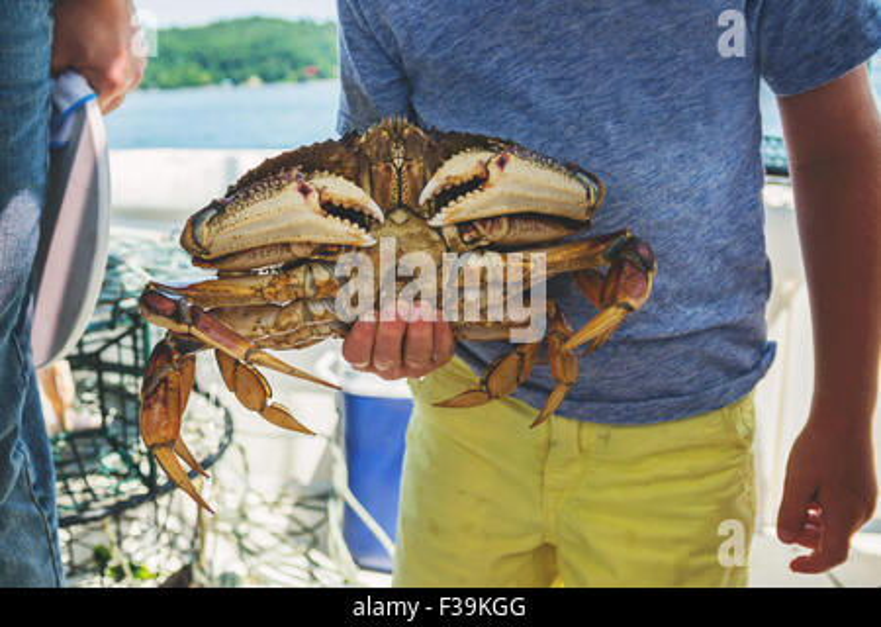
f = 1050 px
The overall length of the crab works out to 35 cm.
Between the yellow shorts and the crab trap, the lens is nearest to the yellow shorts.
